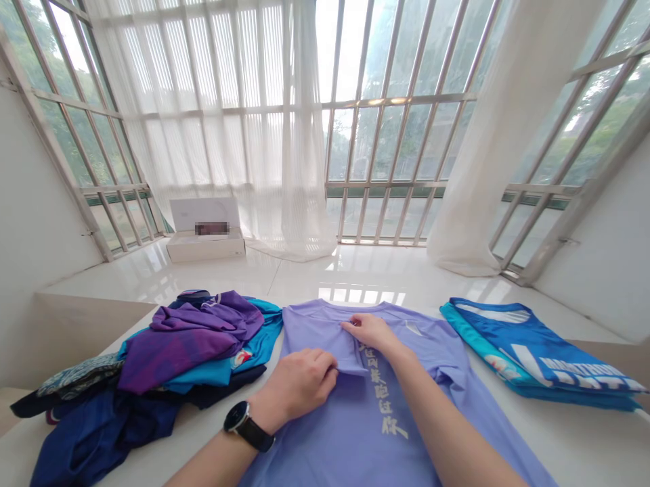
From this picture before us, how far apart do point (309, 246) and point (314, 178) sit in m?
0.438

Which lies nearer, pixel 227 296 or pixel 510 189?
pixel 227 296

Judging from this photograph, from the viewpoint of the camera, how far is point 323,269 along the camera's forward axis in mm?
1319

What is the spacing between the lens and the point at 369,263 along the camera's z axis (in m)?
1.338

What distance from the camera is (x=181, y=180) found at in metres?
0.999

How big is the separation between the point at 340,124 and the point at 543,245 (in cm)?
95.7

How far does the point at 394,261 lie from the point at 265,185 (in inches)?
36.00

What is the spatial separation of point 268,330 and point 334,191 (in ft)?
2.918

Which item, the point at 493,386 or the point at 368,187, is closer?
the point at 493,386

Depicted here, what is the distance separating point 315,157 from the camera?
37.28 inches

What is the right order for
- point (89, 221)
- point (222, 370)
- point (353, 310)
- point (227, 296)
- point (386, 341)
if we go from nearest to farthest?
point (222, 370)
point (386, 341)
point (227, 296)
point (353, 310)
point (89, 221)

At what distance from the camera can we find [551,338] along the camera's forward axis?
0.482 m

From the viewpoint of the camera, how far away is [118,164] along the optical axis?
0.842 m

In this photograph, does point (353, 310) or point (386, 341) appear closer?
point (386, 341)

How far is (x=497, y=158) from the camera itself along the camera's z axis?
2.968 ft

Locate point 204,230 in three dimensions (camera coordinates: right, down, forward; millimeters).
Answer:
(-655, -90, 1036)

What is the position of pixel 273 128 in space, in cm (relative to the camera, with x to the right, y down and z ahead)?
(-22.4, -65.9, 87.9)

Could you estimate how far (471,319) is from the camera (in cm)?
51.8

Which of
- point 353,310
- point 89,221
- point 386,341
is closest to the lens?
point 386,341

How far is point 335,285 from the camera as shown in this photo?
1424mm

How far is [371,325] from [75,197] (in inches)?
47.32

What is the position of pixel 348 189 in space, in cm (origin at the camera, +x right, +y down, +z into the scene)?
(10.6, -35.3, 108.3)

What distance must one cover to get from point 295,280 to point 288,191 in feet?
2.365
